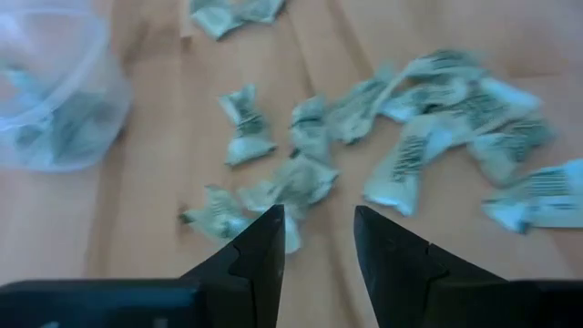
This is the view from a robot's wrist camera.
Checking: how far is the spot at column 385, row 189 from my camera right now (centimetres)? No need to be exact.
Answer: 15
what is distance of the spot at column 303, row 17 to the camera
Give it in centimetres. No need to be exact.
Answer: 24
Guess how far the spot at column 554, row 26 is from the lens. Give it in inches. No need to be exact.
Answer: 9
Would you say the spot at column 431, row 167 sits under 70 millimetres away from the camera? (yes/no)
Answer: No.
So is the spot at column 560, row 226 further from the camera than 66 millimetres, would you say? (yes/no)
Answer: Yes.
